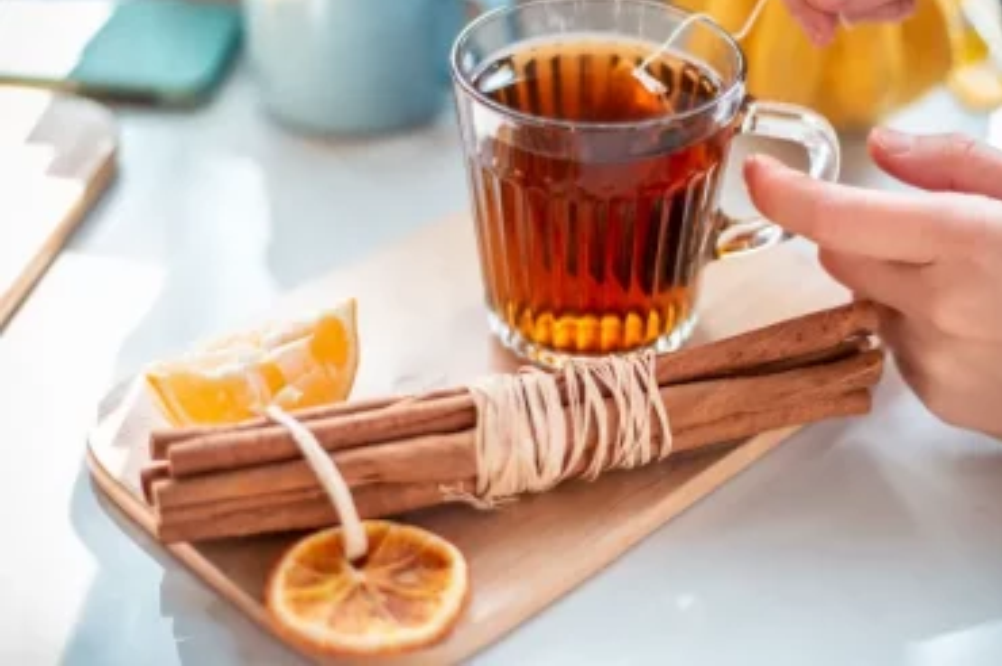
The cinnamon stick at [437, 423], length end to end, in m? ~0.183 m
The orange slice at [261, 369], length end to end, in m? ~0.055 m
